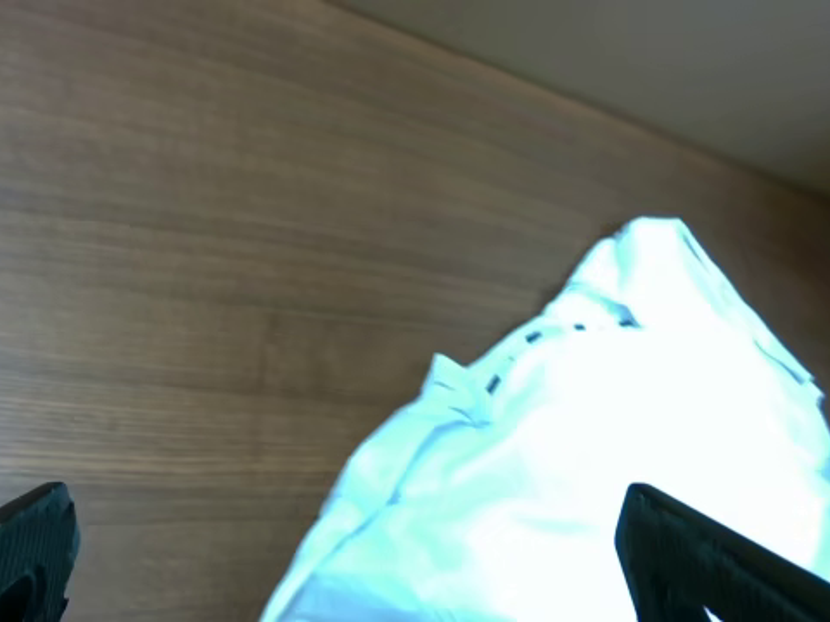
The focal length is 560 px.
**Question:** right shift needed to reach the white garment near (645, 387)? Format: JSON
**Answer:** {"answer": true}

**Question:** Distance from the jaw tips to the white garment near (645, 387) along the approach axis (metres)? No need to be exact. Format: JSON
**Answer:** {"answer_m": 0.31}

